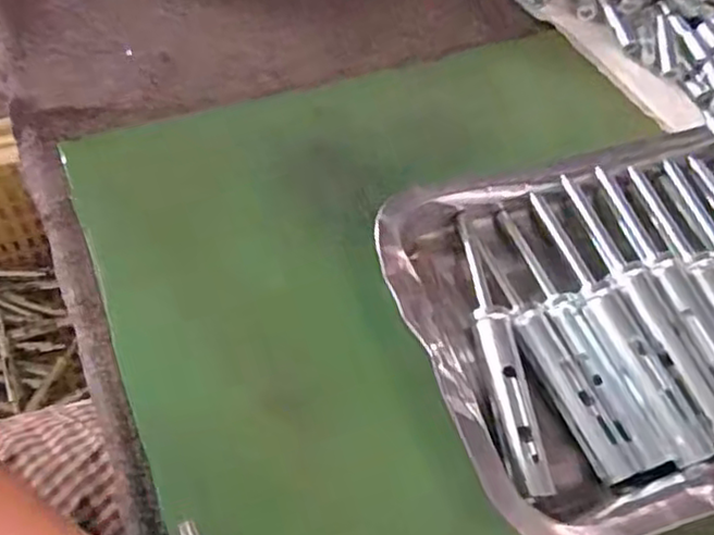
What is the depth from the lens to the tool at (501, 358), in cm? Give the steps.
Edge pixels: (462, 217), (538, 502)
Real span across the line of sight ≈ 13.8 cm
Span in pixels = √((538 − 462)² + (502 − 217)²) = 295 px
Focal length ≈ 710 px
Depth = focal length × real span / span in pixels = 710 × 13.8 / 295 = 33.2 cm
